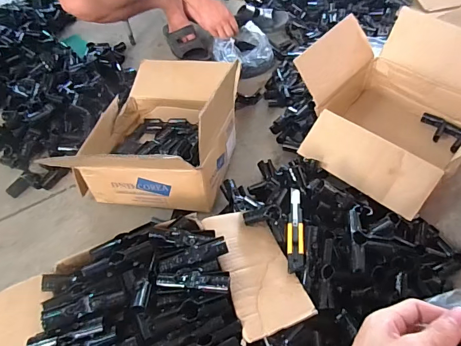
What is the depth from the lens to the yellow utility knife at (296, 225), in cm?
79.9
